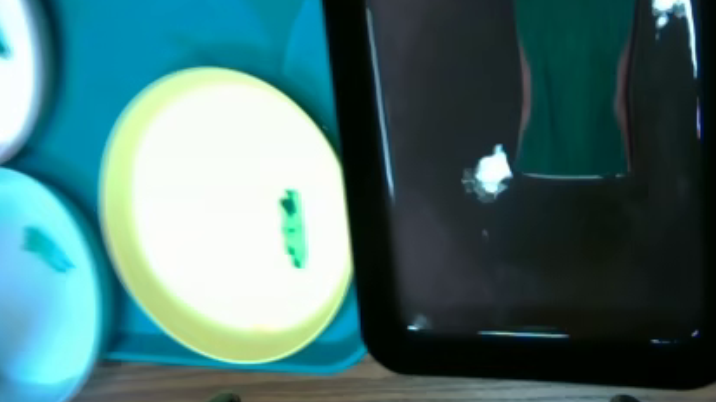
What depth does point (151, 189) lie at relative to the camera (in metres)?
0.402

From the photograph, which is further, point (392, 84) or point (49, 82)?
point (49, 82)

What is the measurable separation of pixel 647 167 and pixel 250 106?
23.2cm

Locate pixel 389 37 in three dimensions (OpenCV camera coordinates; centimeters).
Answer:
(1.8, -9.1, 31.6)

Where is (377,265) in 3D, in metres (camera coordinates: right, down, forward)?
(0.012, 0.037, 0.323)

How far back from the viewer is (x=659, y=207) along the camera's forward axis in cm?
26.9

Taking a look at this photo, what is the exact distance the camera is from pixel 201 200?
0.386 m

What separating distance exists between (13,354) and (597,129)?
1.545ft

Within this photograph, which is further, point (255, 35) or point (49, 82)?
point (49, 82)

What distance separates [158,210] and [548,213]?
26.1 centimetres

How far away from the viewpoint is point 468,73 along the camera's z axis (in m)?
0.300

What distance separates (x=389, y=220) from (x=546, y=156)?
9.8 centimetres

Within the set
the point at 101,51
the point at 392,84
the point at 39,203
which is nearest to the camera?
the point at 392,84

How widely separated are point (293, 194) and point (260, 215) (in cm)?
2.9

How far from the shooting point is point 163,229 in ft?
1.321

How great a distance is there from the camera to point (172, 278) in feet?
1.329

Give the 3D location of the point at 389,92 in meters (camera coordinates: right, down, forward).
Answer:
(0.018, -0.061, 0.321)

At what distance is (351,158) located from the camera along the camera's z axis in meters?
0.307

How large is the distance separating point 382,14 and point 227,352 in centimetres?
23.3

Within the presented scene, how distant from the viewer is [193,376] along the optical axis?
0.422 meters

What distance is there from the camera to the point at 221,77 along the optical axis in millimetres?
356

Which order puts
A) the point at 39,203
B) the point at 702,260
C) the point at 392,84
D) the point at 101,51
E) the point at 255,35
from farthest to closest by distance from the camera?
the point at 39,203 → the point at 101,51 → the point at 255,35 → the point at 392,84 → the point at 702,260

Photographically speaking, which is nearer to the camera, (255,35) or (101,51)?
(255,35)
